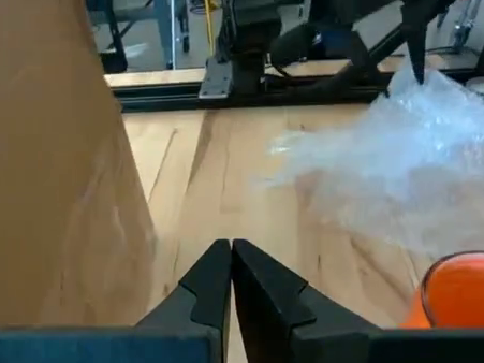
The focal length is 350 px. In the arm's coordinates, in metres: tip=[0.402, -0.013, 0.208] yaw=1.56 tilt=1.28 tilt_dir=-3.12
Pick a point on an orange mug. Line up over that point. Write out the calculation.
Orange mug: at (479, 291)
Going straight down, the gripper lands: below the image
Offset right in the image ≈ 0.152 m
Offset up in the image ≈ 0.059 m
Image right, in the arm's axes = (cos(yaw), sin(yaw)) = (cos(1.56), sin(1.56)) = (0.011, 1.000)
Image up, in the arm's axes = (-sin(yaw), cos(yaw)) = (-1.000, 0.011)
Move = offset right × image right + offset up × image up = 0.152 × (0.011, 1.000) + 0.059 × (-1.000, 0.011) = (-0.057, 0.153) m
Goal = tip + move = (0.402, -0.013) + (-0.057, 0.153) = (0.345, 0.140) m
Length of the move = √((-0.057)² + 0.153²) = 0.163 m
Lined up before the move (within 0.02 m)? 0.163 ≥ 0.02, so no
